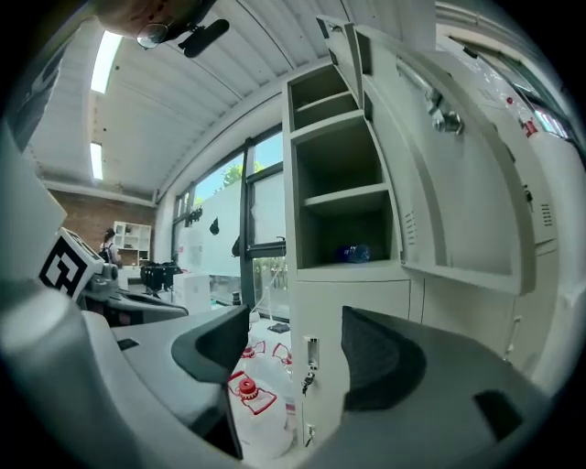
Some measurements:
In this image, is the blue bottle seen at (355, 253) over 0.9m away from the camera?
Nope.
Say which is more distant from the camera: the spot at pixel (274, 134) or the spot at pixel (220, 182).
The spot at pixel (220, 182).
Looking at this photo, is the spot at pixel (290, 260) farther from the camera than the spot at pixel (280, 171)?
Nope.
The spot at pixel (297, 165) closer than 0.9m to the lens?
Yep.
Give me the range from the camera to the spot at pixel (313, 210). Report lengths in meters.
Around 0.478m.
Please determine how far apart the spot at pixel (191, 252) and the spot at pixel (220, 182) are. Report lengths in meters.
Around 1.290m.
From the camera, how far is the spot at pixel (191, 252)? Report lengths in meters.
Around 1.191m.
